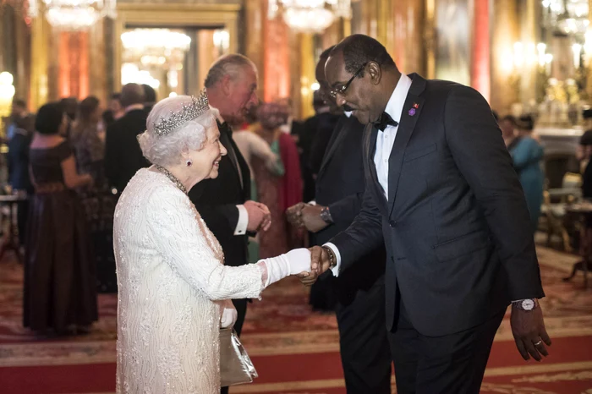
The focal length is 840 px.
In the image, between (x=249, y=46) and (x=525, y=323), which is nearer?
(x=525, y=323)

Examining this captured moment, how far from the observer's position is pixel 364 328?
412 cm

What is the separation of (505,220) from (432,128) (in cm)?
41

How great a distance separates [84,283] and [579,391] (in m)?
3.97

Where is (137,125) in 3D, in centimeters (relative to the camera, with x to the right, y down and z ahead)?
(-111, -50, 588)

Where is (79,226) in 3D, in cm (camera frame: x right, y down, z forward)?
(-182, 24, 703)

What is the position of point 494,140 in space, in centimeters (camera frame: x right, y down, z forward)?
(67, -19, 285)

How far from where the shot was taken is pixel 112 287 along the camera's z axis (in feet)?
27.8

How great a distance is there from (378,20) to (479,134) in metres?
17.2

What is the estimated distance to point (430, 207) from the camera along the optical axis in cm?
295

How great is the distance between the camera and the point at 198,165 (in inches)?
109

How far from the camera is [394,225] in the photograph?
306cm

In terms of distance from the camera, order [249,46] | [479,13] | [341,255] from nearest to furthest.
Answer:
[341,255], [479,13], [249,46]

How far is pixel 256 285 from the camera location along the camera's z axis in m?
2.67

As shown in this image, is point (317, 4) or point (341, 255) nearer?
point (341, 255)

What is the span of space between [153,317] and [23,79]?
18435 millimetres

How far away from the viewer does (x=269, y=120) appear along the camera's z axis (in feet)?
29.7

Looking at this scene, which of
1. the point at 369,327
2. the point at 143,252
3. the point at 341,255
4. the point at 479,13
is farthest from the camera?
the point at 479,13

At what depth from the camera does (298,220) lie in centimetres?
430

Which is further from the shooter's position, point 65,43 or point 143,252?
point 65,43

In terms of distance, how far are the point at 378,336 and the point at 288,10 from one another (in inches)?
527

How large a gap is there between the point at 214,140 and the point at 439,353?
3.57 ft

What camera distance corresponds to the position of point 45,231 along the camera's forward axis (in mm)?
6914
